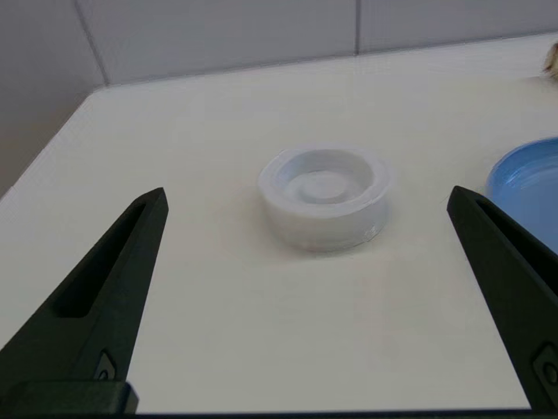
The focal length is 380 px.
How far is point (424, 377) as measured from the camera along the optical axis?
0.651 feet

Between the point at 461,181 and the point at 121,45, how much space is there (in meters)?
0.516

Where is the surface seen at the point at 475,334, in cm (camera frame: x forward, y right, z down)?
(21.4, 11.4, 7.2)

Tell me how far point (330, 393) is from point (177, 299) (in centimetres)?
12.1

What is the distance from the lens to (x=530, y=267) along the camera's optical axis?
0.082 meters

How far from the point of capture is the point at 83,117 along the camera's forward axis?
1.702 ft

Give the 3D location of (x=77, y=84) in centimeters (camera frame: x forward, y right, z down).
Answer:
(59.8, -31.9, -19.9)

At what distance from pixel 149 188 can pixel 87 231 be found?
0.069 metres

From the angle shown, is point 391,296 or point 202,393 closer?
point 202,393

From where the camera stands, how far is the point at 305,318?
236 millimetres

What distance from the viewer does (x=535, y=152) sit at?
1.000ft

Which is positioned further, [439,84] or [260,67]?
[260,67]

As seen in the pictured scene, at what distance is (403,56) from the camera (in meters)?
0.562

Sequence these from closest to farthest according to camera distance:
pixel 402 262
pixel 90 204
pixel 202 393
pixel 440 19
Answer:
1. pixel 202 393
2. pixel 402 262
3. pixel 90 204
4. pixel 440 19

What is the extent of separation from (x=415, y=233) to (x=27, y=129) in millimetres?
659

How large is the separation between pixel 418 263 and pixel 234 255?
0.437ft

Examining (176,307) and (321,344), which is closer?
(321,344)

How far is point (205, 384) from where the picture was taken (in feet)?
0.690

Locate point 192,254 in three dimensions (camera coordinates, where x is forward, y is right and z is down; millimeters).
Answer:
(292, -67, 35)

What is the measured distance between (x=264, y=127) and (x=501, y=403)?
342 mm

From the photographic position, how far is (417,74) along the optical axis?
1.662ft

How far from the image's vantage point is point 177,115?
491 millimetres

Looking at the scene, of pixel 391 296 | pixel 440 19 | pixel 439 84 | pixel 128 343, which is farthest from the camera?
pixel 440 19
